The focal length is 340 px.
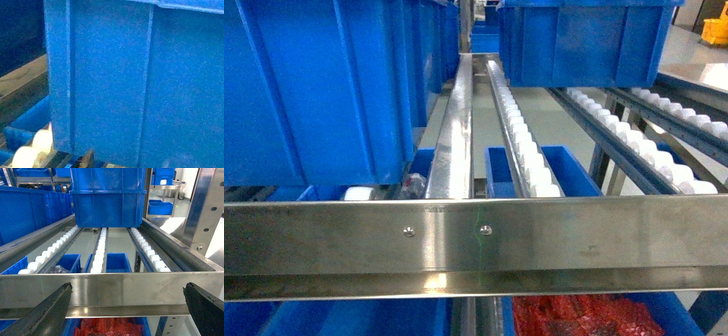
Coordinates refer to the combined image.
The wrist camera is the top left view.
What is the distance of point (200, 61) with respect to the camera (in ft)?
0.808

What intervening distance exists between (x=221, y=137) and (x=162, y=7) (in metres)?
0.111

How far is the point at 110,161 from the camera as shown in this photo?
0.307 metres

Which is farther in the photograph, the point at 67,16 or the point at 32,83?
the point at 32,83

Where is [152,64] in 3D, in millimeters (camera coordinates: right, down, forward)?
(32, -15, 258)

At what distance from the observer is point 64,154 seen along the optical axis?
13.29 inches

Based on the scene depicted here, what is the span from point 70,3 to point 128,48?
0.184 ft

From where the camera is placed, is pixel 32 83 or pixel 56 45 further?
pixel 32 83

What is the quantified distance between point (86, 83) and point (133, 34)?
61 mm

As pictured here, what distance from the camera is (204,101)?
0.838ft

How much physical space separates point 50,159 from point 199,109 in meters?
0.157

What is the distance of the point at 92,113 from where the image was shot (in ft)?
0.961

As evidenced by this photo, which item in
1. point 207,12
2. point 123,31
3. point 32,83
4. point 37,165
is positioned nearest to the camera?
point 207,12

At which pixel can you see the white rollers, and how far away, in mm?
(33,153), 327 mm

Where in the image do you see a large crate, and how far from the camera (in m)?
(216, 80), 0.247 m

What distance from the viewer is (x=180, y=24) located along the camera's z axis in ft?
0.791

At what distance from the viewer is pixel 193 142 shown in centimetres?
27.0

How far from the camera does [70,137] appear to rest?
304 mm

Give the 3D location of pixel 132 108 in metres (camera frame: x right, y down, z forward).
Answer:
(0.018, 0.020, 0.278)
